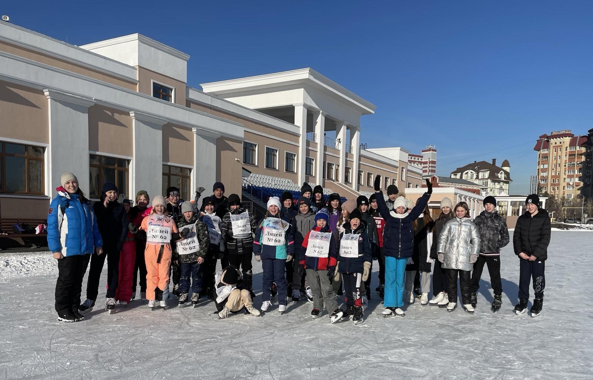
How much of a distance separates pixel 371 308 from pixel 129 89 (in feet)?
44.1

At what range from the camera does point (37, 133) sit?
1289 cm

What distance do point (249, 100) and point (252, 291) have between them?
2809cm

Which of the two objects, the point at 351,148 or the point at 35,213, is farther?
the point at 351,148

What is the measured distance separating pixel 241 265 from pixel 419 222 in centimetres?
312

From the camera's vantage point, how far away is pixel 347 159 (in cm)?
3825

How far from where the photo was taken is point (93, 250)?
5387 mm

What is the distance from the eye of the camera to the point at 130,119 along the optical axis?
51.9 feet

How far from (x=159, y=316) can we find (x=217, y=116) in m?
15.9

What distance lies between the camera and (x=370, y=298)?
23.5 ft

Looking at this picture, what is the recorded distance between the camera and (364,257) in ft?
19.0

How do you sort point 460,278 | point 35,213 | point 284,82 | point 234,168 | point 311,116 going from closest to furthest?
point 460,278
point 35,213
point 234,168
point 284,82
point 311,116

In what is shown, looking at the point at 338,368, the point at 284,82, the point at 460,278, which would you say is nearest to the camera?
the point at 338,368

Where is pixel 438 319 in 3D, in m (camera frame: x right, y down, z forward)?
(2.13, 1.94, 5.89)

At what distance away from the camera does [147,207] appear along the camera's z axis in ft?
21.0

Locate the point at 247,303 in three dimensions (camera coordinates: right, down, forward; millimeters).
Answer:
(-736, 1683, 5848)

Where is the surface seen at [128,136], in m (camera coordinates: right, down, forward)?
(-6.70, -2.12, 15.67)

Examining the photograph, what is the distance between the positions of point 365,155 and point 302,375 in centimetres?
3877

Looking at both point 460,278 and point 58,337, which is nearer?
point 58,337

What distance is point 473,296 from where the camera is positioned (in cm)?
632

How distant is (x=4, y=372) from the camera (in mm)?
3768

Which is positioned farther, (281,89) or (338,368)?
(281,89)

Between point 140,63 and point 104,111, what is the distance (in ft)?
16.7
